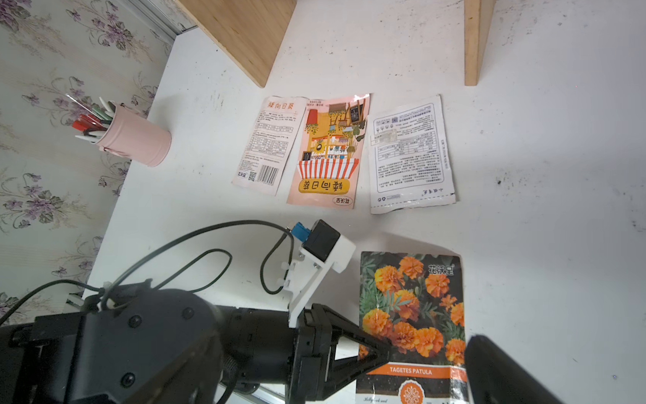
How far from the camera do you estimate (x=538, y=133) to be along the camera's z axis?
27.4 cm

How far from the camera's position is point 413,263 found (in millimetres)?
264

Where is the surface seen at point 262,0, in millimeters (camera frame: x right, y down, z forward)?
(-113, -352, 488)

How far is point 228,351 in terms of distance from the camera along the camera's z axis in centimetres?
20.1

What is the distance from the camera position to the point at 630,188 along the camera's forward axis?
0.23 metres

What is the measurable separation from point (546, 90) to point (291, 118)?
363mm

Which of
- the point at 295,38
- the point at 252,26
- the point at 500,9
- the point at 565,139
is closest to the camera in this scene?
the point at 565,139

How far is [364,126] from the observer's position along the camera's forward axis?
0.39 m

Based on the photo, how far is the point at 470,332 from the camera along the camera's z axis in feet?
0.84

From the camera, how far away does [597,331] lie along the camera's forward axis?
0.21m

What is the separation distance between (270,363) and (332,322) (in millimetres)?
59

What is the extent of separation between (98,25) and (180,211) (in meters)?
0.54

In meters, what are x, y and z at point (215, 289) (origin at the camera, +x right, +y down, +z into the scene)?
(-0.178, 0.135, 0.437)

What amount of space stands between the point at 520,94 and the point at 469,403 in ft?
1.04

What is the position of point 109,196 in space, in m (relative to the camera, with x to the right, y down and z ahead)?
(-0.566, -0.013, 0.716)

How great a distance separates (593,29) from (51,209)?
1.01 meters

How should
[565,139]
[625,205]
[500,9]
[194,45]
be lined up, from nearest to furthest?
[625,205]
[565,139]
[500,9]
[194,45]

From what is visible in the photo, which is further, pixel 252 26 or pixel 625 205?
pixel 252 26

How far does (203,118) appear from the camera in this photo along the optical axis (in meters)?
0.59

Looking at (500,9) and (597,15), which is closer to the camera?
(597,15)

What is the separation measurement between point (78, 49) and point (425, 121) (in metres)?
0.83

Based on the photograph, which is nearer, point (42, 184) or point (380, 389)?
point (380, 389)

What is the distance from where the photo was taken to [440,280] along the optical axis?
25.8cm
